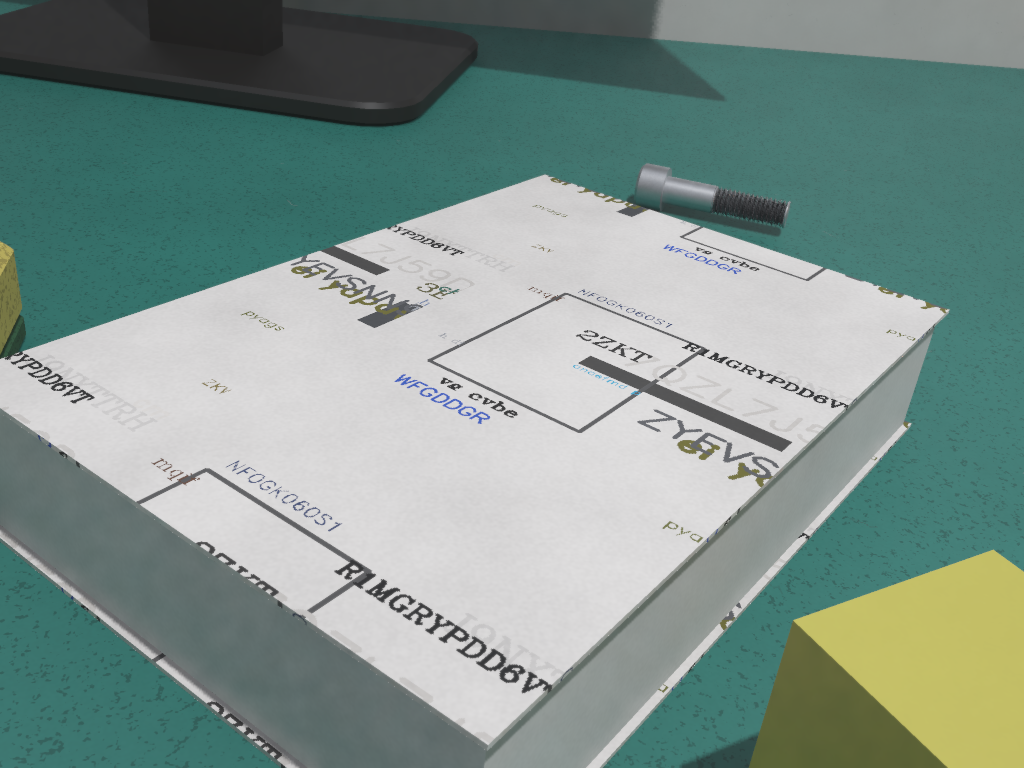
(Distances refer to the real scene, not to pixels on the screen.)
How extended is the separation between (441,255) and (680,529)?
0.350 feet

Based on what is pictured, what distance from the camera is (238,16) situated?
0.47m

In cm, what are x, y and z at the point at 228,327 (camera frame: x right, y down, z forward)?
(-5.5, -1.1, 20.2)

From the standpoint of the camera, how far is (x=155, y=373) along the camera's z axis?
0.606 feet

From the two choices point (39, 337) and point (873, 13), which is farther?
point (873, 13)

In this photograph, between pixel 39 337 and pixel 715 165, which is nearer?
pixel 39 337

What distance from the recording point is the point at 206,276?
0.971ft

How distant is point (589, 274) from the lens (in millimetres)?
241

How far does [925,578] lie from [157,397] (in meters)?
0.12

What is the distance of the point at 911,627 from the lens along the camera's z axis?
0.446ft

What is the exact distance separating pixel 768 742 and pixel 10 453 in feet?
0.43

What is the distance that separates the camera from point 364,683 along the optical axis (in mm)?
136

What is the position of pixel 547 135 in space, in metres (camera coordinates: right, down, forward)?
(0.015, -0.107, 0.450)

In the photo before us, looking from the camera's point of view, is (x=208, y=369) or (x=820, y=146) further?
(x=820, y=146)

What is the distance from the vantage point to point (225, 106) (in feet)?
1.44

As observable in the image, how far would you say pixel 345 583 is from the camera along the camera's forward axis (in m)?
0.14

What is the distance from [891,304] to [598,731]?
0.442 feet
